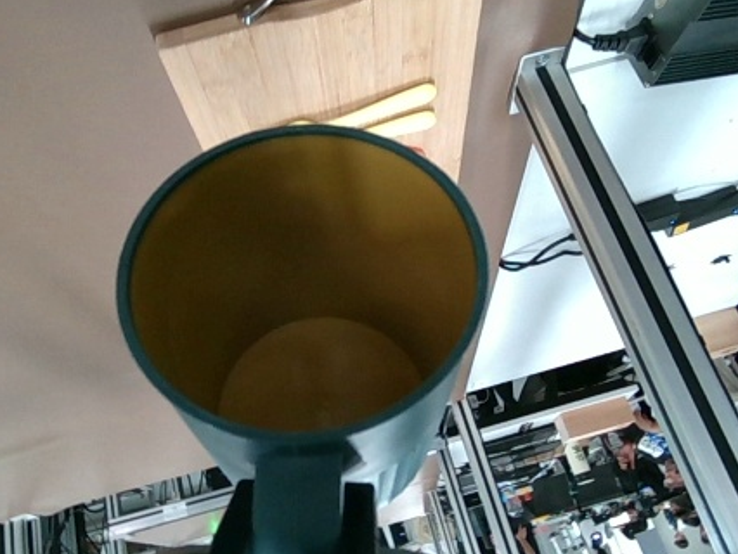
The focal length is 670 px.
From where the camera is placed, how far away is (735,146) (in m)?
0.888

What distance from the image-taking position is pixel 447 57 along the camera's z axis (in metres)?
0.552

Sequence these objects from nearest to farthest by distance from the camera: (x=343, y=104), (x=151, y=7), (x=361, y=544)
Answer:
(x=361, y=544) < (x=151, y=7) < (x=343, y=104)

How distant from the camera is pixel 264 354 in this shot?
0.710 feet

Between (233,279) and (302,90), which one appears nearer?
(233,279)

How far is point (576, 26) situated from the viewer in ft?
1.938

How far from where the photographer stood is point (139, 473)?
155.0cm

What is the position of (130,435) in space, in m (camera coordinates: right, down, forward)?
(-0.460, 0.306, 1.272)

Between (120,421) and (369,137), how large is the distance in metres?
1.147

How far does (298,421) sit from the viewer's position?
20.1cm

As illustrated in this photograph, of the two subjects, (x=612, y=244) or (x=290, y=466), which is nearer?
(x=290, y=466)

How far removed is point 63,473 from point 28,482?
0.243 feet

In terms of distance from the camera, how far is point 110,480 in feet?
5.059

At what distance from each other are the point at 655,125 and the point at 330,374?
69.5 centimetres

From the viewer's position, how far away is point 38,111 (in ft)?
1.643

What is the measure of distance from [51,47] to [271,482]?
0.427 metres

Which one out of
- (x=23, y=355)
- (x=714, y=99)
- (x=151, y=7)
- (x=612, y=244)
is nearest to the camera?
(x=151, y=7)

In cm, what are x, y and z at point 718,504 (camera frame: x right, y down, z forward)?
(23.1, 15.1, 44.6)

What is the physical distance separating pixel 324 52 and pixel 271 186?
14.10 inches

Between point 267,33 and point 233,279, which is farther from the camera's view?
point 267,33

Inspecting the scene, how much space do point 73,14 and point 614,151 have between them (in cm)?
61.5

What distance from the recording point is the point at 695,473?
461mm

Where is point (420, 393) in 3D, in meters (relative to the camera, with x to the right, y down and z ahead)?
(0.010, 0.024, 0.138)
